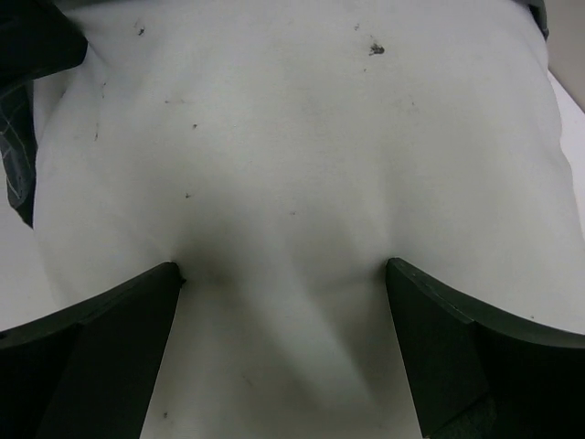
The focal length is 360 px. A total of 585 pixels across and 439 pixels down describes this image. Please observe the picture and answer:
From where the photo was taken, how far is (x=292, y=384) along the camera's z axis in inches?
5.56

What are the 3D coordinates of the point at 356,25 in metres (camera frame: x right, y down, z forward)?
(0.025, -0.080, 0.146)

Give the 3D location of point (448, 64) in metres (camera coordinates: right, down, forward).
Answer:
(0.063, -0.065, 0.147)

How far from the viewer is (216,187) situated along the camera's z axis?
0.141m

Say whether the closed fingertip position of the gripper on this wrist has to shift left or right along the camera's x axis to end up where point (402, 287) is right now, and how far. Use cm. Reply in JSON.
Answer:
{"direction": "right", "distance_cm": 4.3}

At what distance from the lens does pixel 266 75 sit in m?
0.144

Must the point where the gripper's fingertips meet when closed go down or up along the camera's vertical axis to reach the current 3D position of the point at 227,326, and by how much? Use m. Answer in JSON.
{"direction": "down", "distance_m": 0.023}

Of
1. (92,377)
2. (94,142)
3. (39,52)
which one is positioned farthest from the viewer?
(94,142)

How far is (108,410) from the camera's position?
9.3 cm

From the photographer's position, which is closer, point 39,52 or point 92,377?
point 92,377

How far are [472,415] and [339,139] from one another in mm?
101

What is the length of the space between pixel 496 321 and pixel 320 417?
88 mm

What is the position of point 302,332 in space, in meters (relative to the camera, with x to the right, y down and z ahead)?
(0.003, 0.043, 0.140)

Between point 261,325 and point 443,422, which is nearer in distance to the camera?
point 443,422

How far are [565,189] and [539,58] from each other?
2.36 inches

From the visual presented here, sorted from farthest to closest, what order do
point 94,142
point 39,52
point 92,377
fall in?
point 94,142, point 39,52, point 92,377

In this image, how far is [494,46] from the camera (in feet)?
0.494

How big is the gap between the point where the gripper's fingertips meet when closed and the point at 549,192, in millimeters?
118

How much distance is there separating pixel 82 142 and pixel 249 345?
0.359 feet

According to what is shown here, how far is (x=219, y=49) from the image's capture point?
14.5 cm

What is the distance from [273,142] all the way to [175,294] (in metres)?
0.071

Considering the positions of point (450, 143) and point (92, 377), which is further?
point (450, 143)

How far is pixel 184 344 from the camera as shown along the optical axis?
0.147m

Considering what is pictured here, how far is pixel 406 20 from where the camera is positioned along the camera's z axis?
0.146m

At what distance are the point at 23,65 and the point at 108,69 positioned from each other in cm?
2.9

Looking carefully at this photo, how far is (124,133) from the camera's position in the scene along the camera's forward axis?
0.479 ft

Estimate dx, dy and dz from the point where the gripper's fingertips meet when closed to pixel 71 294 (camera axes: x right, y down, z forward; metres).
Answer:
(-0.090, 0.011, 0.003)
